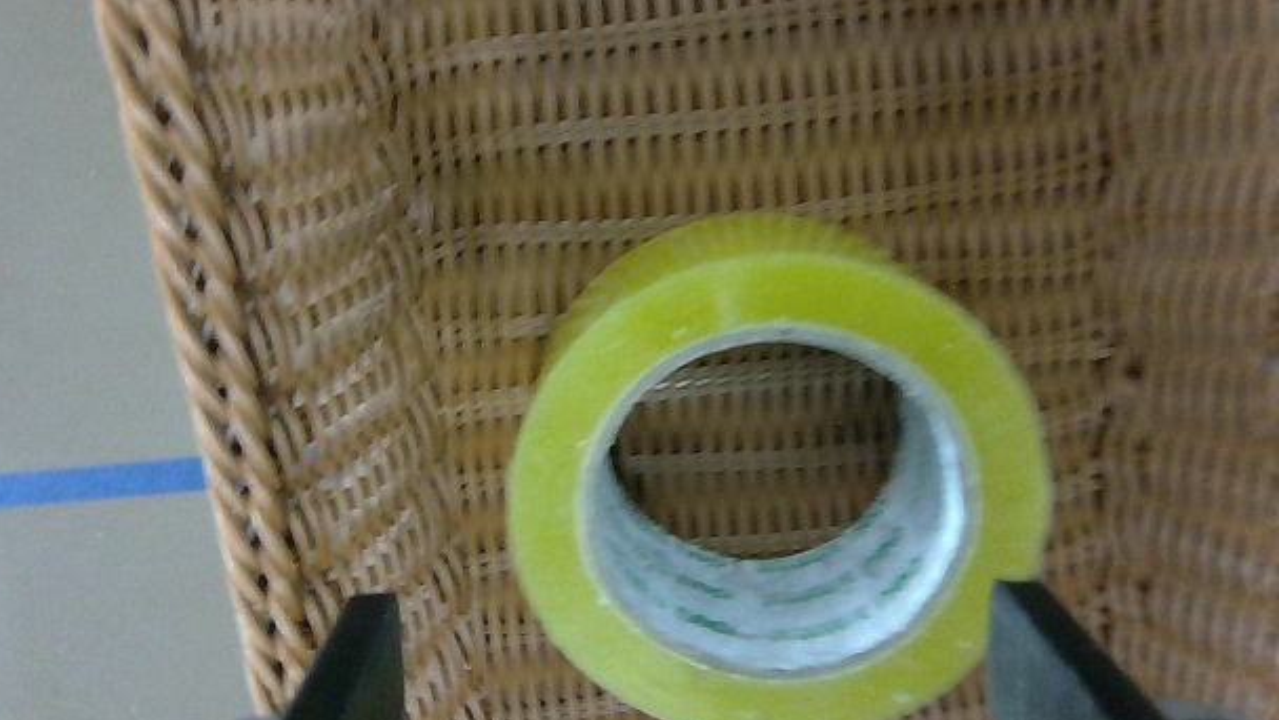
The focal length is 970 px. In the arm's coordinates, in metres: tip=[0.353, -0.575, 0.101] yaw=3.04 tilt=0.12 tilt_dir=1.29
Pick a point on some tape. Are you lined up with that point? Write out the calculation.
Tape: pixel (819, 643)
Spot straight below the gripper: (668, 421)
Gap right in the picture ≈ 0.032 m
Gap up in the picture ≈ -0.036 m
Picture right, in the arm's axes = (cos(yaw), sin(yaw)) = (cos(3.04), sin(3.04)) = (-0.995, 0.101)
Picture up, in the arm's axes = (-sin(yaw), cos(yaw)) = (-0.101, -0.995)
Move = gap right * picture right + gap up * picture up = 0.032 * (-0.995, 0.101) + (-0.036) * (-0.101, -0.995) = (-0.028, 0.039) m
New position = tip + move = (0.353, -0.575) + (-0.028, 0.039) = (0.325, -0.536) m
Distance to move = sqrt((-0.028)^2 + 0.039^2) = 0.048 m
Lined up (within 0.02 m)? 0.048 >= 0.02, so no
